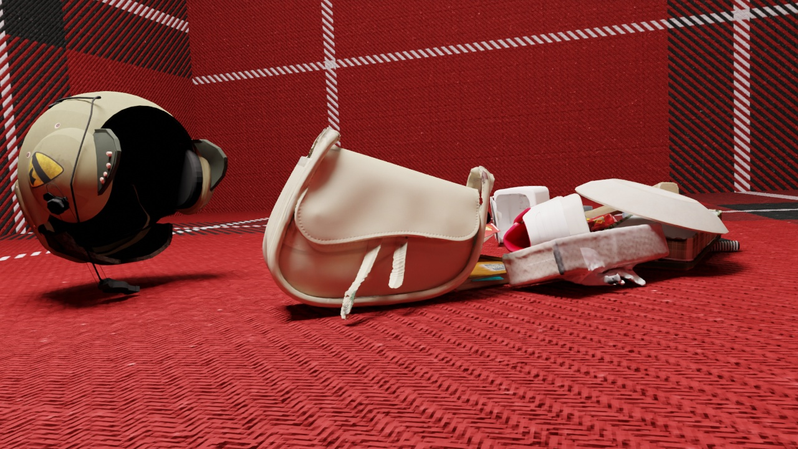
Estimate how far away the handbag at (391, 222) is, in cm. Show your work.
Edge pixels: (272, 209), (478, 262)
Physical size ≈ 22.0 cm
Apparent size = √((478 - 272)² + (262 - 209)²) = 213 px
Focal length ≈ 570 px
Depth = focal length · physical size / apparent size = 570 · 22.0 / 213 = 58.9 cm
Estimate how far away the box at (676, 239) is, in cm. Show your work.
Edge pixels: (612, 226), (713, 249)
Physical size ≈ 14.6 cm
Apparent size = √((713 - 612)² + (249 - 226)²) = 104 px
Depth = focal length · physical size / apparent size = 570 · 14.6 / 104 = 80.0 cm
